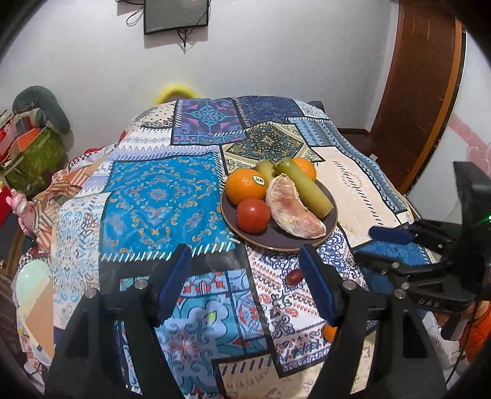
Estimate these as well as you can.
What's the grasp width for the peeled pomelo wedge (mm)? Answer in a sentence.
Answer:
I'd put it at 45 mm.
Length of the peeled pomelo wedge (longest side) (mm)? Answer in a sentence.
Answer:
That's around 99 mm.
Jaw opening for the red tomato located at (253, 211) (mm)? Tell me briefly.
Answer:
45 mm
